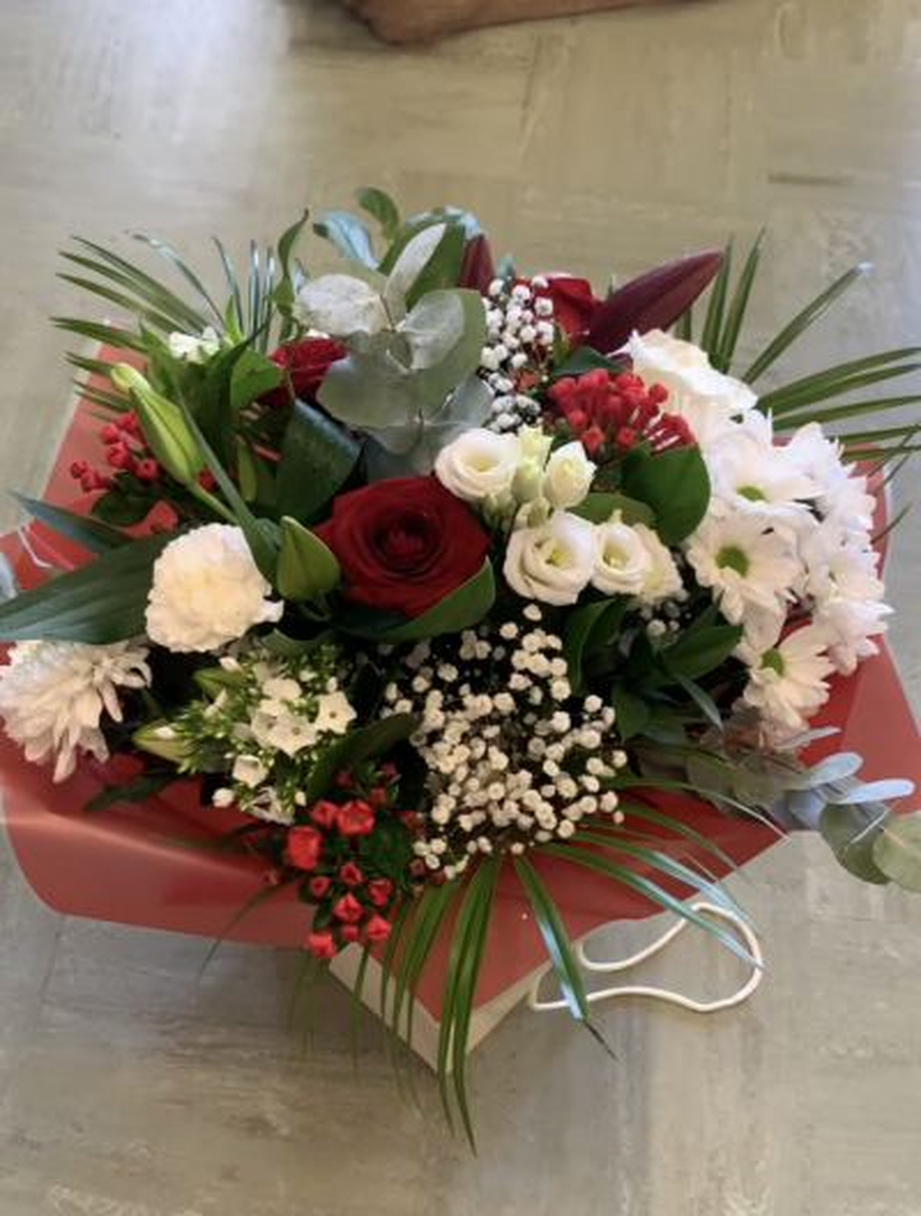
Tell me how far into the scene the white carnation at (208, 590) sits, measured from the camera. 29.6 inches
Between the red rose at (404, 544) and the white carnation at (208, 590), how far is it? 3.4 inches
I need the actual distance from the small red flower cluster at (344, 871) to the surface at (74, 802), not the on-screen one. 6.0 inches
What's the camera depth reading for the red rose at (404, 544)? 29.5 inches
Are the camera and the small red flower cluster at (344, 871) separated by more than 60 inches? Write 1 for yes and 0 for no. 0
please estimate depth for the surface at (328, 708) 30.3 inches
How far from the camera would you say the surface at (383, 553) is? 29.6 inches
